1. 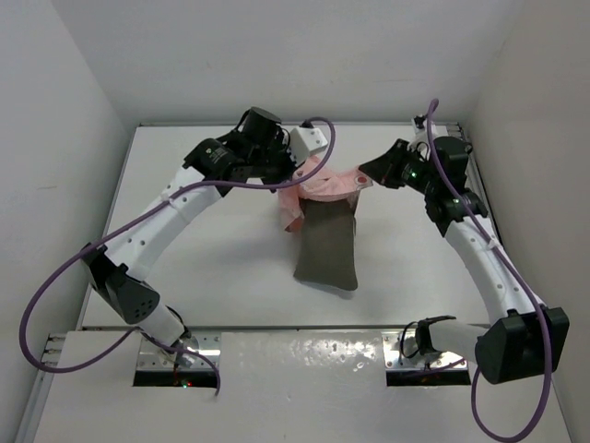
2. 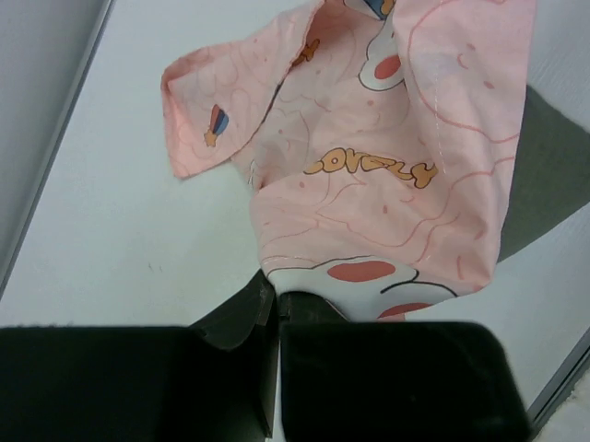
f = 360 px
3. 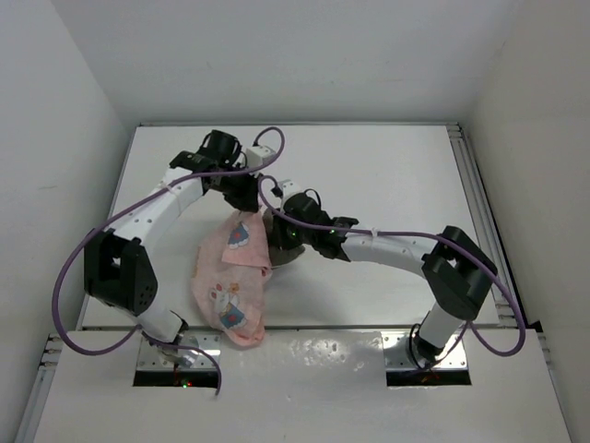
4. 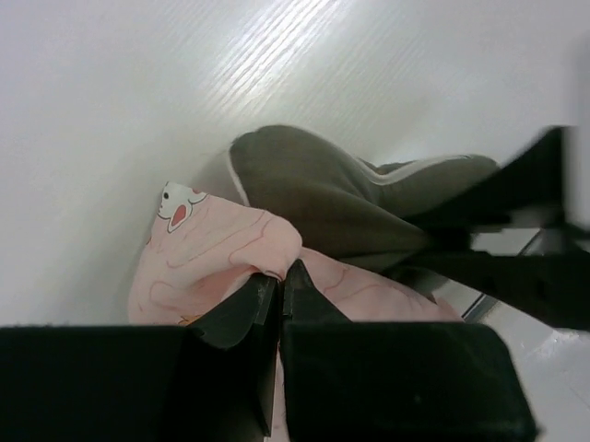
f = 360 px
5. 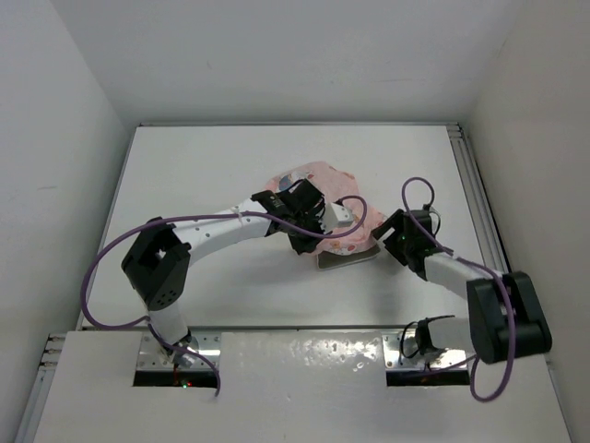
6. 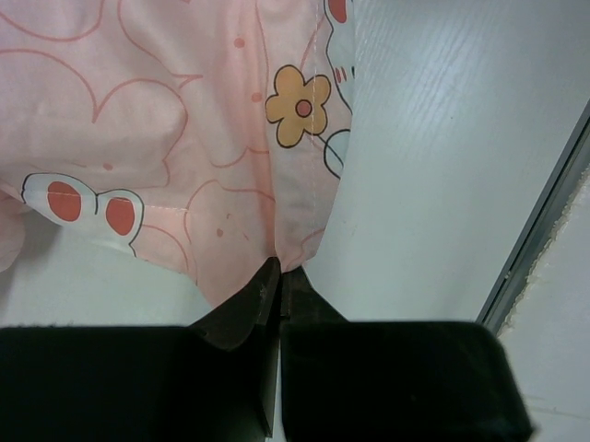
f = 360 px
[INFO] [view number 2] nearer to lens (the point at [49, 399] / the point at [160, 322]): point at [49, 399]
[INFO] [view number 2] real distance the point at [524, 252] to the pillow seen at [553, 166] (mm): 93
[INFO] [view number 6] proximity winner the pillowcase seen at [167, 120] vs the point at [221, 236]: pillowcase seen at [167, 120]
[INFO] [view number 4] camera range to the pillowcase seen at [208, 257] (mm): 157
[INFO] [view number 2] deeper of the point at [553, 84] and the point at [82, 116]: point at [82, 116]
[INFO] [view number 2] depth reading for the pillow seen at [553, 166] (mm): 349
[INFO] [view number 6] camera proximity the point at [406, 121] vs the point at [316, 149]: point at [316, 149]
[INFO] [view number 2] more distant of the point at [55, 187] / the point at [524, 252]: point at [55, 187]
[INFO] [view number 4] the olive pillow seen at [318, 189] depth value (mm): 190
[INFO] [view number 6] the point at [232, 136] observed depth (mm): 145
